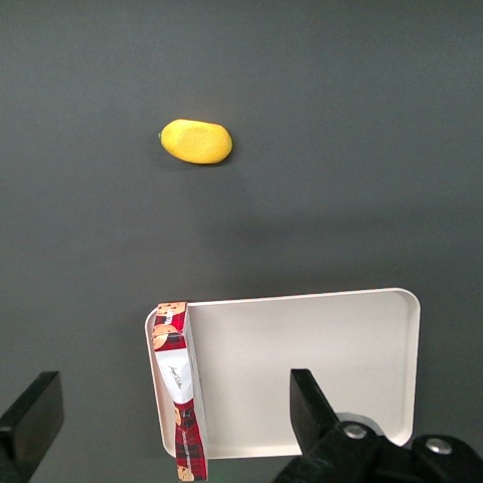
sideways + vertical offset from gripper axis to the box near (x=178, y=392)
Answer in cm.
To line the gripper up with the box near (x=178, y=392) in its own frame, it should move 1.5 cm to the left and 17.4 cm down.
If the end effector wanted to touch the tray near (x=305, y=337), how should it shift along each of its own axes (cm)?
The hand-frame displacement from the fingertips to the tray near (x=305, y=337) is 16.0 cm to the right, 13.8 cm down and 36.7 cm forward.
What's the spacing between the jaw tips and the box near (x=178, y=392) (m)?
The fingertips are 0.333 m from the box near (x=178, y=392).
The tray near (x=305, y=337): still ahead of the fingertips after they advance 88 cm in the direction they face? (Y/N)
N
